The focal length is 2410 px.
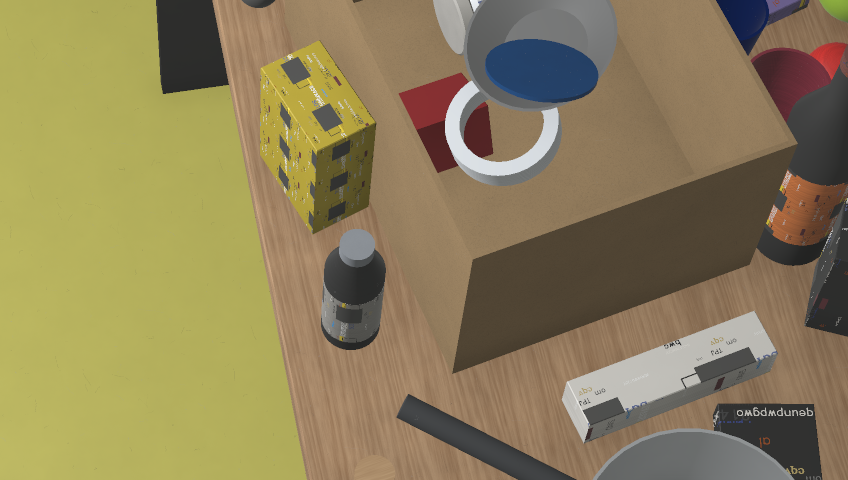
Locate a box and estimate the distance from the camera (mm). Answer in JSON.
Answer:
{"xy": [669, 376], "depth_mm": 2116}

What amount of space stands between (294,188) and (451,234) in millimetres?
245

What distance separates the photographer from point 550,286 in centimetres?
206.9

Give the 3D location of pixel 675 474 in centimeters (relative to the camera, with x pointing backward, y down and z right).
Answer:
(-208.5, 20.3, 21.7)

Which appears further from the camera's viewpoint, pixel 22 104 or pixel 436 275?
pixel 22 104

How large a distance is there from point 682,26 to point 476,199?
0.814ft

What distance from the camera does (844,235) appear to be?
2.088 m

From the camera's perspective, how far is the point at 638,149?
2267 mm

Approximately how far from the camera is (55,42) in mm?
3294

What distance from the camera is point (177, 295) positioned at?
10.251 ft

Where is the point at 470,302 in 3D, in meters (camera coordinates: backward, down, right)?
(-2.027, 0.053, 0.039)

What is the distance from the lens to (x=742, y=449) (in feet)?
6.616

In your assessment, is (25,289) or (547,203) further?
(25,289)

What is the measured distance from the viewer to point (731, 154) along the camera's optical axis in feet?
7.078

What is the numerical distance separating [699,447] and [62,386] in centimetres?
123.0

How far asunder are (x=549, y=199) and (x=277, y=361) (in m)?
0.927

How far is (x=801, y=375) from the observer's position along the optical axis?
7.119 ft

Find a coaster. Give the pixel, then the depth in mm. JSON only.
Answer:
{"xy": [541, 70], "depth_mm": 2098}

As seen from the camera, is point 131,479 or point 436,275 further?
point 131,479
